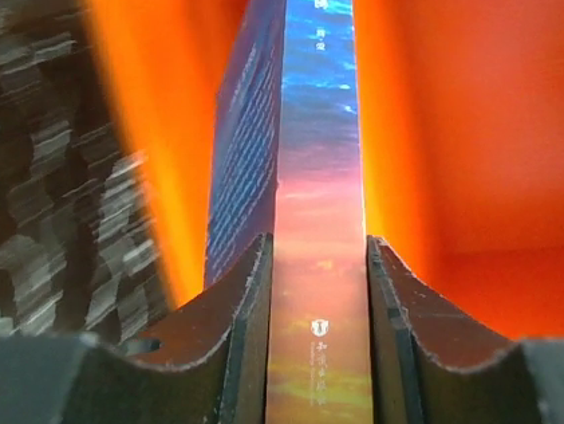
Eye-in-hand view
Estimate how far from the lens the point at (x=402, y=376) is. Approximately 74 millimetres
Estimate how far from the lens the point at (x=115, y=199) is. Approximately 417 millimetres
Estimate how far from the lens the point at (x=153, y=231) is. Approximately 450 millimetres
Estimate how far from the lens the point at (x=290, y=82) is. Approximately 159 millimetres
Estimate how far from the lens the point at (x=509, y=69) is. Approximately 475 millimetres
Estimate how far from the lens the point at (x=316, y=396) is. Approximately 115 millimetres
